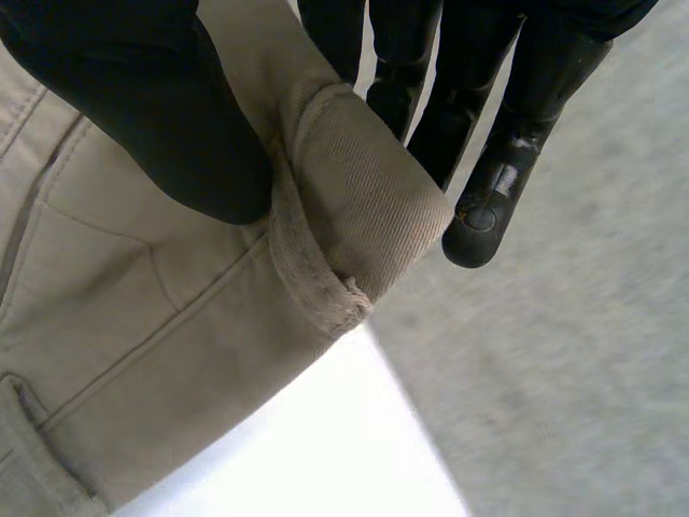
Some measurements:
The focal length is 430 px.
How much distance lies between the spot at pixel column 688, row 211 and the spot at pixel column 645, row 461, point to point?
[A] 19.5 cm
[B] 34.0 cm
[B]
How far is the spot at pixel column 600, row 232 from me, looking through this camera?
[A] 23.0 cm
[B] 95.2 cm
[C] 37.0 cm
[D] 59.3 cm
[D]
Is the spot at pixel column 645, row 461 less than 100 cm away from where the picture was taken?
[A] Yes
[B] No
[A]
